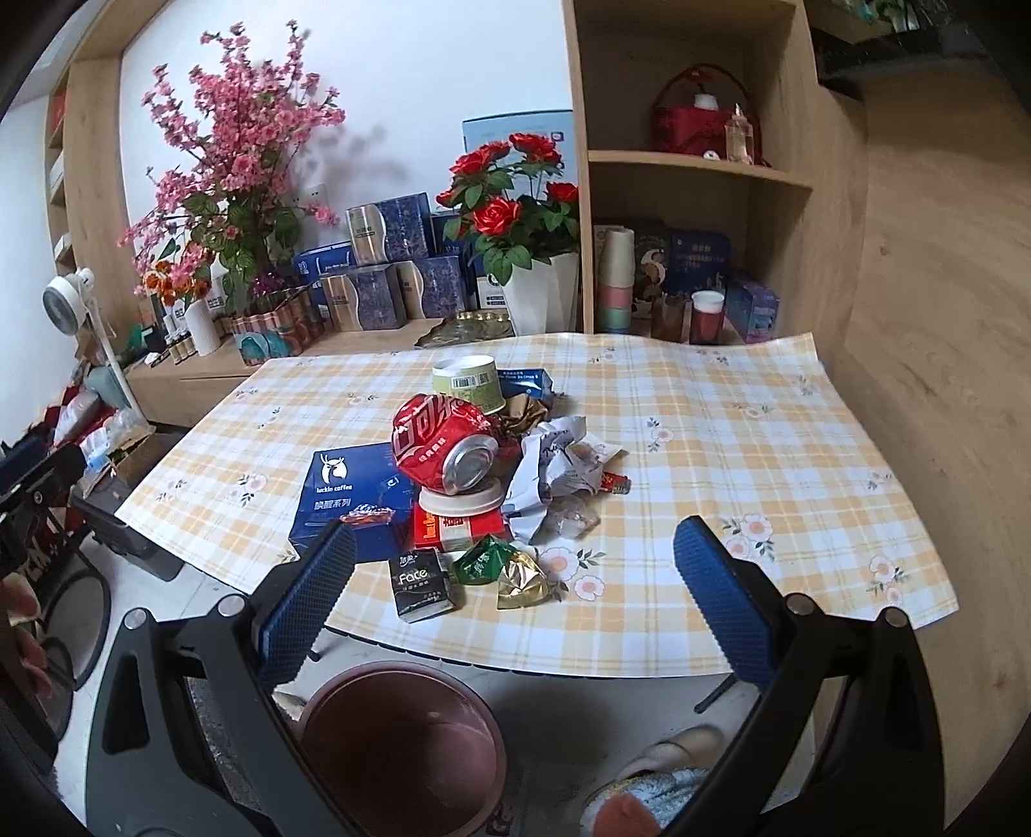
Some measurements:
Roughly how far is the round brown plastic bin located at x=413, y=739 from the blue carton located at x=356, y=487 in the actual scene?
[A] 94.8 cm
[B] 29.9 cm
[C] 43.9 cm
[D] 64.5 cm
C

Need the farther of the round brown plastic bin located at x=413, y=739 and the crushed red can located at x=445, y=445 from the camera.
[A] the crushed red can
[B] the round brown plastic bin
B

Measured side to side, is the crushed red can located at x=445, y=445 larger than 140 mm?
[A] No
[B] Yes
A

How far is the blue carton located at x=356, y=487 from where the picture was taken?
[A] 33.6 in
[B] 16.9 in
B

